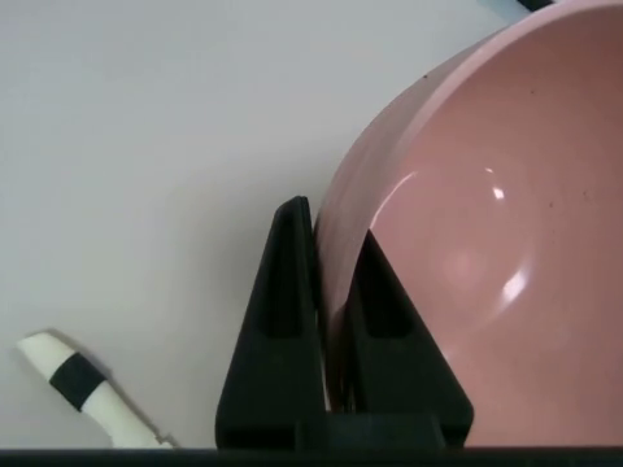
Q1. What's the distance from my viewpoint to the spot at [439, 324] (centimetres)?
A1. 17 centimetres.

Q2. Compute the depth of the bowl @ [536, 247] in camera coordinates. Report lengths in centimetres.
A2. 17 centimetres.

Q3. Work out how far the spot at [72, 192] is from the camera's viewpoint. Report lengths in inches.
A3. 11 inches.

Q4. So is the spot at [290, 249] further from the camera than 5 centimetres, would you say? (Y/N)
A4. Y.

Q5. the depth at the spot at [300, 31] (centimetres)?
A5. 42 centimetres.

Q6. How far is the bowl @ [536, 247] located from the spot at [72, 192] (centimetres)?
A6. 28 centimetres.

